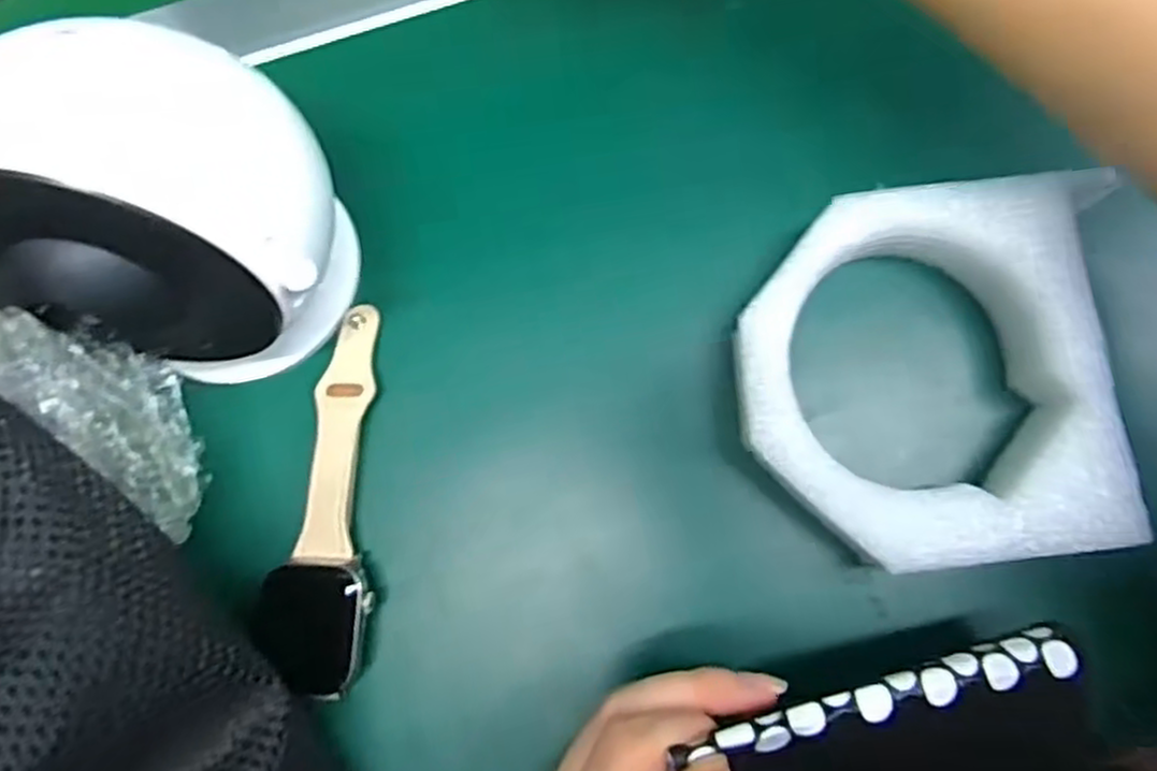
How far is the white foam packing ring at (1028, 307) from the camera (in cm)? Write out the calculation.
Edges: (735, 375), (1113, 375)
True span: about 12.5 cm
Apparent span = 1113 - 735 = 378 px
Focal length: about 770 px
Distance from the camera = focal length * true span / apparent span = 770 * 12.5 / 378 = 25.5 cm
